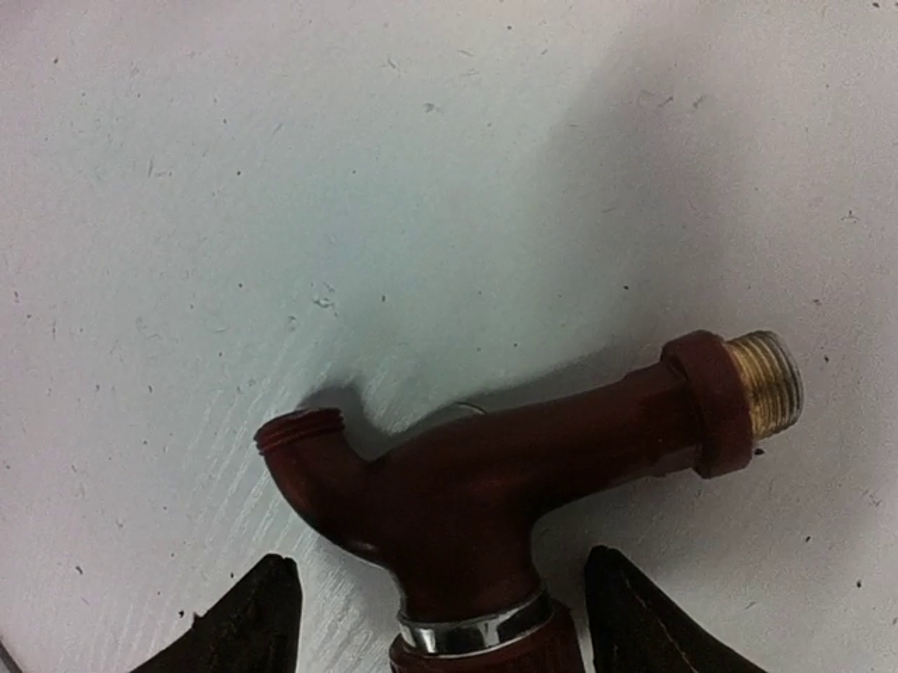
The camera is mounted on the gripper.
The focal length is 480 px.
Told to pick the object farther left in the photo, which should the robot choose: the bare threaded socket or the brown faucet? The brown faucet
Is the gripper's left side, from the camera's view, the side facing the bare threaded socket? No
